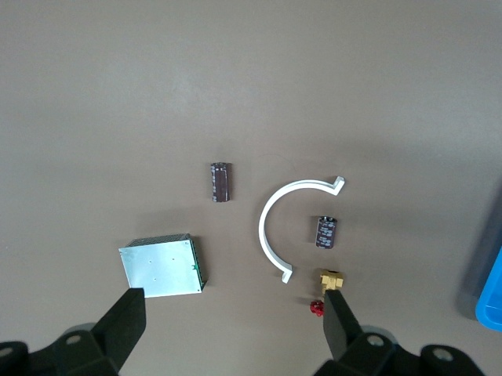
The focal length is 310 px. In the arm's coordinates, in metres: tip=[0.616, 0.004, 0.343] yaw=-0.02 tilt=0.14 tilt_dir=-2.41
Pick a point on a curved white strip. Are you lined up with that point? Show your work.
Curved white strip: pixel (333, 188)
Going straight down, the gripper lands at: (269, 189)
Gap right in the picture ≈ 0.102 m
Gap up in the picture ≈ 0.005 m
Picture right, in the arm's axes = (cos(yaw), sin(yaw)) = (cos(-0.02), sin(-0.02)) = (1.000, -0.020)
Picture up, in the arm's axes = (-sin(yaw), cos(yaw)) = (0.020, 1.000)
Move = gap right × picture right + gap up × picture up = 0.102 × (1.000, -0.020) + 0.005 × (0.020, 1.000) = (0.102, 0.003) m
Target = tip + move = (0.616, 0.004) + (0.102, 0.003) = (0.718, 0.007) m
Length of the move = √(0.102² + 0.003²) = 0.102 m
Lined up (within 0.02 m)? 0.102 ≥ 0.02, so no
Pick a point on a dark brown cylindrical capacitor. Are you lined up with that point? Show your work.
Dark brown cylindrical capacitor: pixel (326, 225)
Going straight down, the gripper lands at: (269, 189)
Gap right in the picture ≈ 0.091 m
Gap up in the picture ≈ -0.053 m
Picture right, in the arm's axes = (cos(yaw), sin(yaw)) = (cos(-0.02), sin(-0.02)) = (1.000, -0.020)
Picture up, in the arm's axes = (-sin(yaw), cos(yaw)) = (0.020, 1.000)
Move = gap right × picture right + gap up × picture up = 0.091 × (1.000, -0.020) + (-0.053) × (0.020, 1.000) = (0.090, -0.055) m
Target = tip + move = (0.616, 0.004) + (0.090, -0.055) = (0.706, -0.051) m
Length of the move = √(0.090² + (-0.055)²) = 0.105 m
Lined up (within 0.02 m)? 0.105 ≥ 0.02, so no
